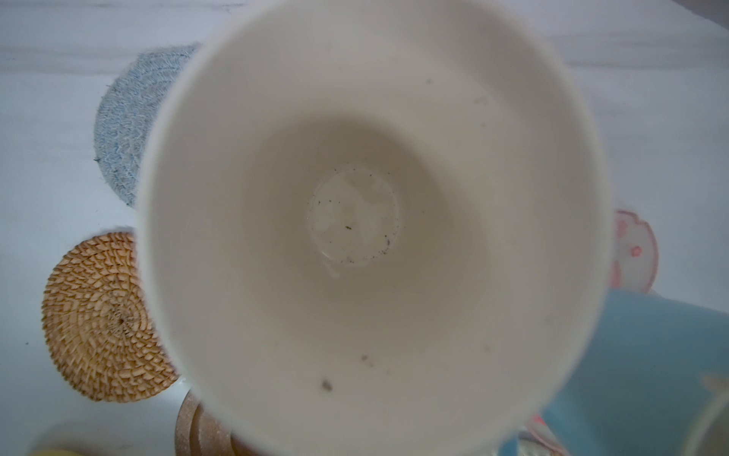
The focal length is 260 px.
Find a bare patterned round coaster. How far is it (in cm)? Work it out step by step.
Pixel: (107, 355)
Opposite edges: (76, 247), (125, 401)
Apparent span = sqrt((125 - 76)**2 + (401 - 247)**2) = 162 px
True span ~ 10.3 cm
Depth = focal length * true span / apparent span = 260 * 10.3 / 162 = 16.5 cm
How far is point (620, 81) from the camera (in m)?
0.173
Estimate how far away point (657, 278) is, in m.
0.172
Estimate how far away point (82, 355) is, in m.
0.172
